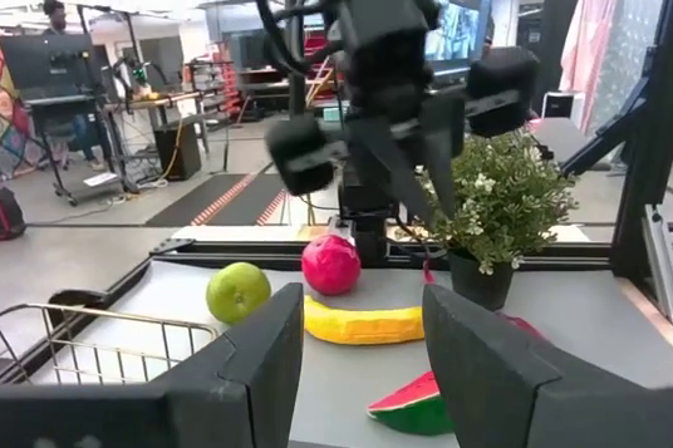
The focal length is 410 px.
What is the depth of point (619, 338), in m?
0.43
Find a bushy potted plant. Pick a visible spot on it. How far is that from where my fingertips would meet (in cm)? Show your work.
Where the fingertips would meet: pixel (365, 300), depth ~ 11.0 cm
Bushy potted plant: pixel (515, 201), depth ~ 42.9 cm
Forward = object depth - fingertip depth = 42.9 - 11.0 = 31.9 cm
Right of the fingertips ~ 18.8 cm
Down from the fingertips ~ -4.9 cm
Total distance = sqrt(forward**2 + right**2 + down**2) = sqrt(31.9**2 + 18.8**2 + (-4.9)**2) = 37.4 cm
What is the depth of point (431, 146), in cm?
26.1
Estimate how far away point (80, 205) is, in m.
3.70
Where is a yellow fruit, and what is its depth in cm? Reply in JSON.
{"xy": [342, 326], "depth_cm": 45.5}
